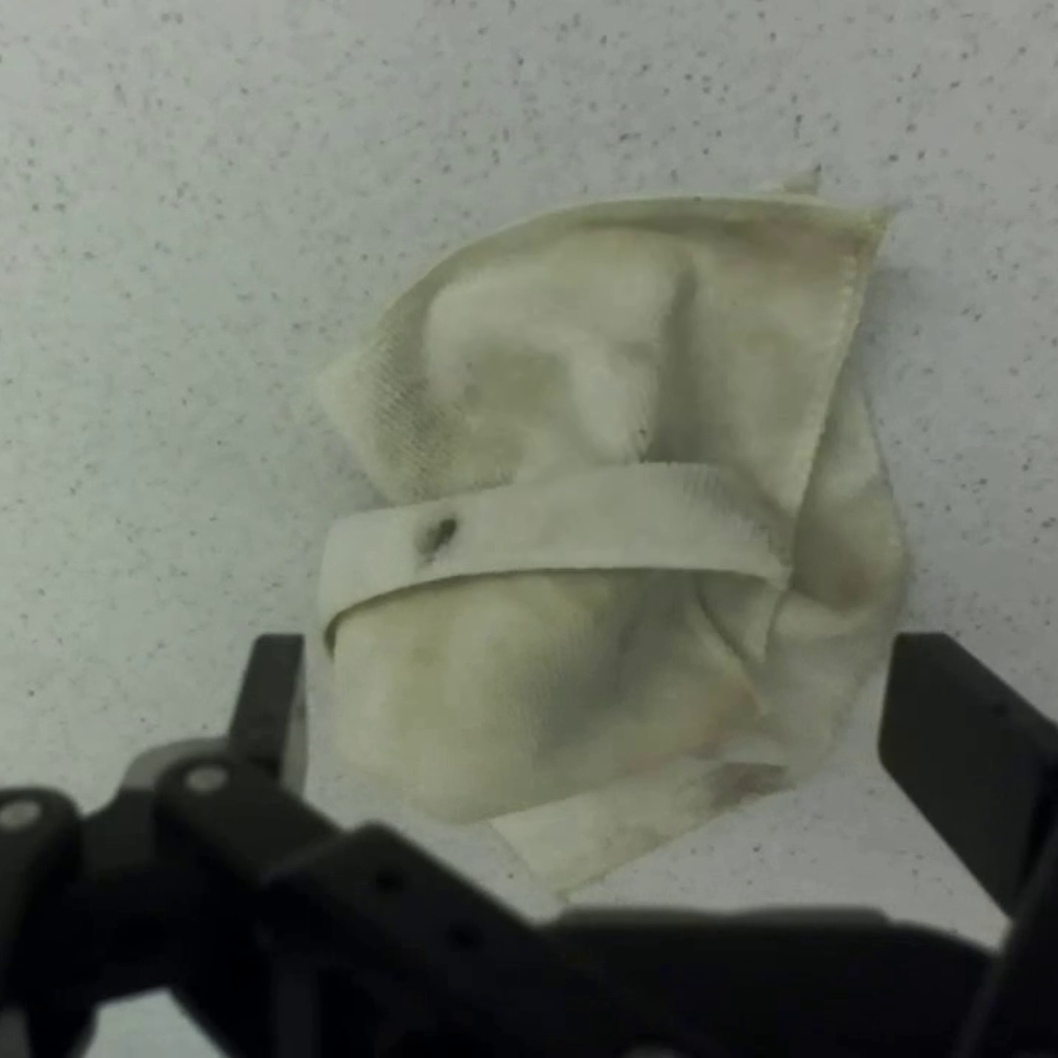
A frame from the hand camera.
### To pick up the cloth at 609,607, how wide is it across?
About 16.0 centimetres.

